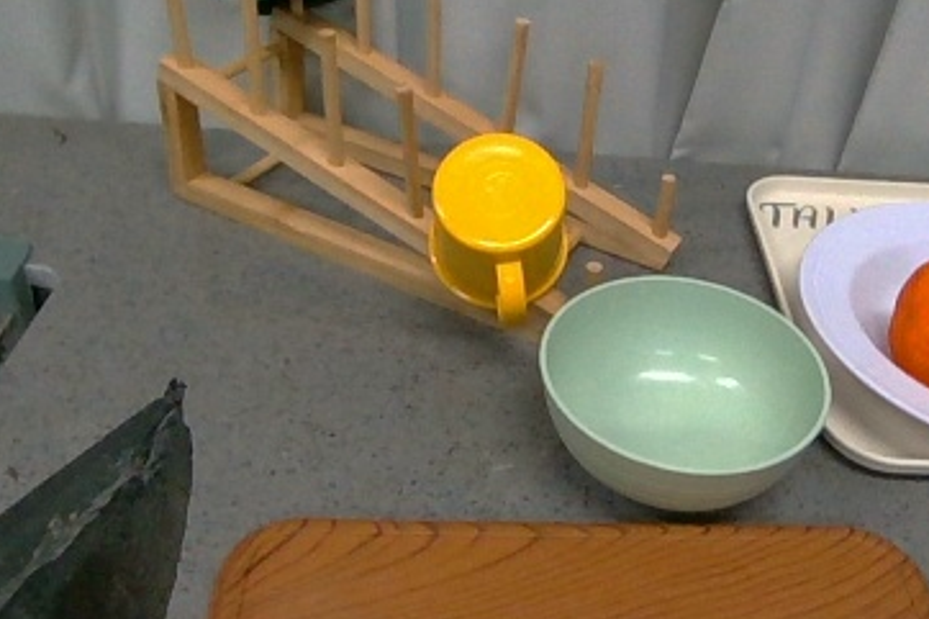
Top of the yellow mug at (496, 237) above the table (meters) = 0.12
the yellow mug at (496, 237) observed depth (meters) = 0.50
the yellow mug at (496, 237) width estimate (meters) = 0.07
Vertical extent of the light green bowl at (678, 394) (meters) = 0.06
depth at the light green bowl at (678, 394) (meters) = 0.54
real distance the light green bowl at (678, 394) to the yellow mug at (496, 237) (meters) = 0.13
